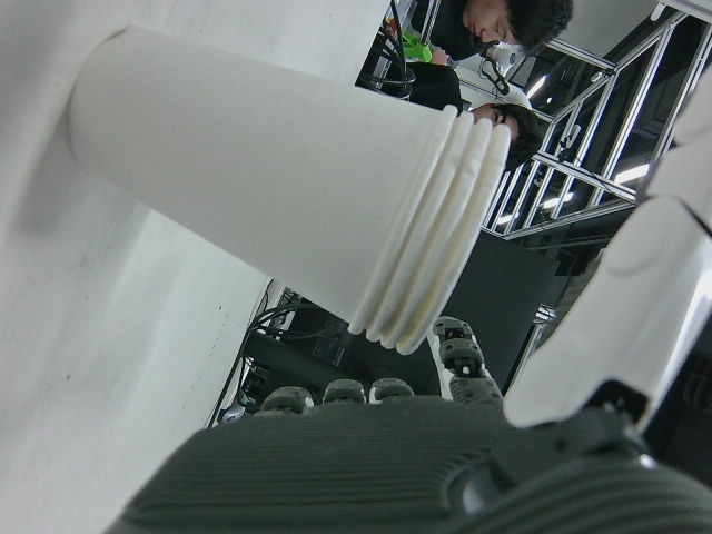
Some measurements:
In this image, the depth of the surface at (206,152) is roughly 15 cm.
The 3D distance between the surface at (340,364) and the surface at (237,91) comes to 64 cm.
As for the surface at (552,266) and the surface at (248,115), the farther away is the surface at (552,266).
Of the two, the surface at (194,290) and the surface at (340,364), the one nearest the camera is the surface at (194,290).
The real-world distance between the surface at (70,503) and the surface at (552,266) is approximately 63 cm.
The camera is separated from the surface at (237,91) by 15 cm.
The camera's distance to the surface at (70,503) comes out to 28 cm.
